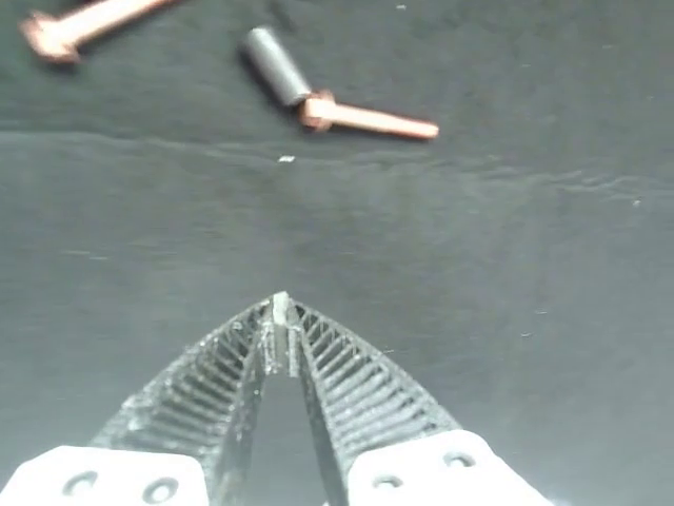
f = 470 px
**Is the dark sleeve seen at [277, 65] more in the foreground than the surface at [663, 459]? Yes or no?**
yes

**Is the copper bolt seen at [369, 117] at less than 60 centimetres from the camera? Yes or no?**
yes

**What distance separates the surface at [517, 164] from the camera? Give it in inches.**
10.9 inches

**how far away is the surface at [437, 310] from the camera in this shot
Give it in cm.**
28.0 centimetres

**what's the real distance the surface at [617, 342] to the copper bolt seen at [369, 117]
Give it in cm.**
22.3 centimetres

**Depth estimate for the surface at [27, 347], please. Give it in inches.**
9.1 inches

